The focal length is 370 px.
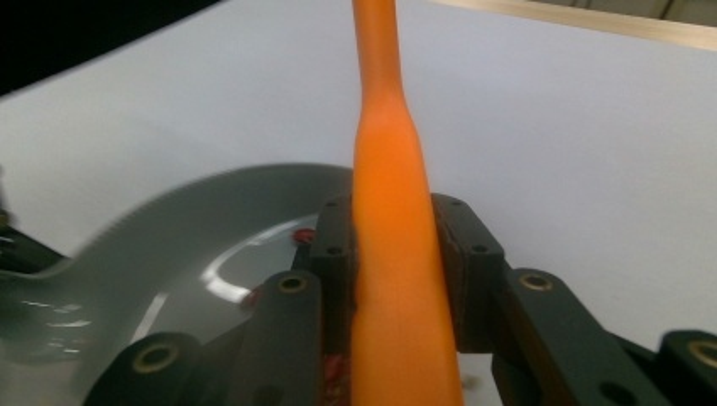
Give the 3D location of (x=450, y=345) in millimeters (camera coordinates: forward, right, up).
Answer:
(74, 19, -29)

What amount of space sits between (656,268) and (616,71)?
0.176 m

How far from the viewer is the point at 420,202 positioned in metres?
0.100

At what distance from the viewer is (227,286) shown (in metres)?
0.174

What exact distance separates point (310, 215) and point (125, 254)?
8.7 cm

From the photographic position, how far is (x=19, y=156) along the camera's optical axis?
0.843 feet

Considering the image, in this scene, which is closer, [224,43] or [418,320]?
[418,320]

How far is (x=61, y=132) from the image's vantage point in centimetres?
27.4

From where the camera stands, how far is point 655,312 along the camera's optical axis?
150 millimetres

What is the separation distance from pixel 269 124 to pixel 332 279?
20.5cm

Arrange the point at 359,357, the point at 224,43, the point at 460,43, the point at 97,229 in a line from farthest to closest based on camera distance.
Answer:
the point at 224,43
the point at 460,43
the point at 97,229
the point at 359,357

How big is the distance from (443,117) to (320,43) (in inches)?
6.28

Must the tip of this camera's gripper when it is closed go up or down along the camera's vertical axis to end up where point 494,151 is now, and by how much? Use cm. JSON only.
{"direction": "up", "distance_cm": 3.8}

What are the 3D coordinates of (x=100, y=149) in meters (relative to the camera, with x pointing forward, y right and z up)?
(0.255, -0.180, 0.037)

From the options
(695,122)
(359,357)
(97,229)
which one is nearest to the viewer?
(359,357)

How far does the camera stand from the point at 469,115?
0.819 ft

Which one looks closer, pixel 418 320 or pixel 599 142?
pixel 418 320

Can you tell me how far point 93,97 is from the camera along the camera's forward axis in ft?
1.005

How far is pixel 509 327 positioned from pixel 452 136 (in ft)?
0.607

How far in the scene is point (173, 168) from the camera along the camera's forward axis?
23.6 centimetres

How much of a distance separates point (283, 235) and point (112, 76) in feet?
0.862

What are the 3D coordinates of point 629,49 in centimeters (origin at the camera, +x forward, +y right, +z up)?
(28.9, 21.6, 12.1)

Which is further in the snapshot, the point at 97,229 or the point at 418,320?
the point at 97,229

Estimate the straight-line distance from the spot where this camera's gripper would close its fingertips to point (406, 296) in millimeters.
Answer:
36

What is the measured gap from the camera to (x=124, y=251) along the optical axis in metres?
0.164

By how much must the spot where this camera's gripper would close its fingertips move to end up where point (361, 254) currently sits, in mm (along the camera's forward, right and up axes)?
(-24, -8, -6)

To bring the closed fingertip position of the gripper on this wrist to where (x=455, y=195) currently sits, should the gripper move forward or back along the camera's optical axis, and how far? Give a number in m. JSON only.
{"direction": "forward", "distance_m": 0.090}
